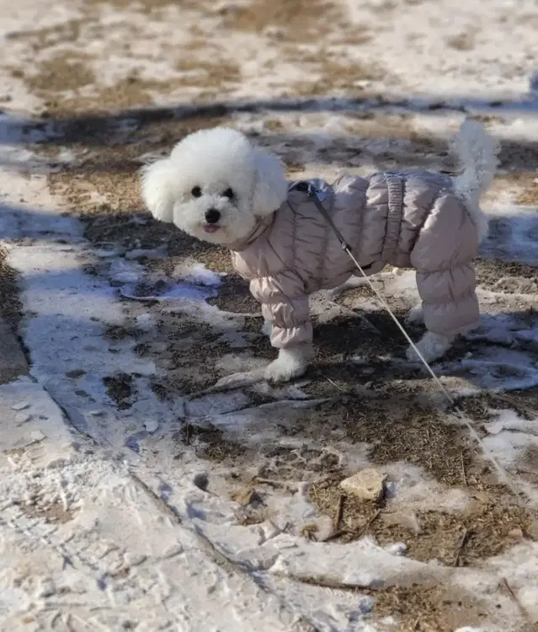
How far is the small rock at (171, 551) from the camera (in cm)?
262.5
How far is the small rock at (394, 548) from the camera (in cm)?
267.0
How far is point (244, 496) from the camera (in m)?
2.873
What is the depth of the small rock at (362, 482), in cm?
290.6
